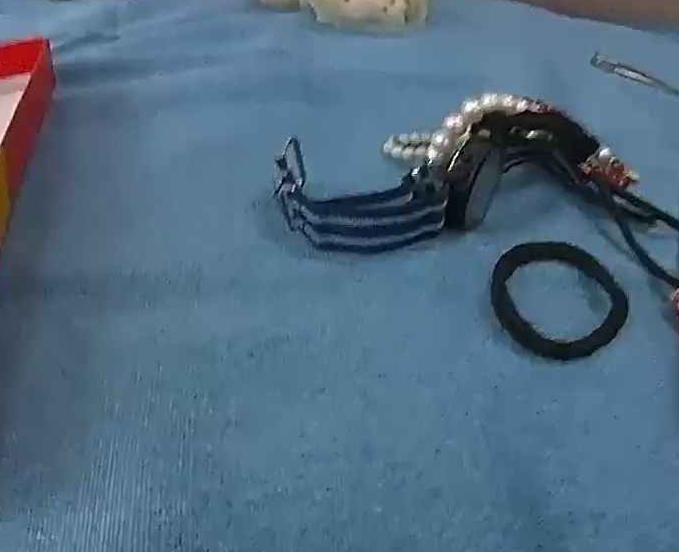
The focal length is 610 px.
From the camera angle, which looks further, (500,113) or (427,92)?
(427,92)

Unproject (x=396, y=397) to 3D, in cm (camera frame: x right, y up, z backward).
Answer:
(1.6, -3.3, -16.7)

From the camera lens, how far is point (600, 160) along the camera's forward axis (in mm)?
289

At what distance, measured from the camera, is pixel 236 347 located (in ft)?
0.576

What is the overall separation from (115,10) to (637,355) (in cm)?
41.2

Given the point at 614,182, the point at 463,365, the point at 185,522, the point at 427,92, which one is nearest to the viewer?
the point at 185,522

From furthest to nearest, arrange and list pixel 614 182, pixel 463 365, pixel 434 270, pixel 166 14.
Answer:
pixel 166 14, pixel 614 182, pixel 434 270, pixel 463 365

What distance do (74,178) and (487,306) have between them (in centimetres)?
17.2

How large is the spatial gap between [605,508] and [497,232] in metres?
0.119

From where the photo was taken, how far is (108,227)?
0.215m

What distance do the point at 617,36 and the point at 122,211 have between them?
47.9 centimetres

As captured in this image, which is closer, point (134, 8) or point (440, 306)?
point (440, 306)

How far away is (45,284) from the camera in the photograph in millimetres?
189

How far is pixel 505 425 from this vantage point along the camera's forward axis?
163mm

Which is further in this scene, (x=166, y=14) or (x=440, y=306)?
(x=166, y=14)

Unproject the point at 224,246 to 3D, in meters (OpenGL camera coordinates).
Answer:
(-0.040, 0.011, -0.211)

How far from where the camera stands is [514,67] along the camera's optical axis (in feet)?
1.180

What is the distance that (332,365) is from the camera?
0.174 metres

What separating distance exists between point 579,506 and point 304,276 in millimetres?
112

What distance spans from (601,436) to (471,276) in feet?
0.239

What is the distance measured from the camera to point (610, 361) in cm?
18.7

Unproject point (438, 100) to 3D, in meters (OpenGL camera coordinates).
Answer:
(0.052, 0.093, -0.310)

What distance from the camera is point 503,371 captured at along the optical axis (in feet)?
0.586
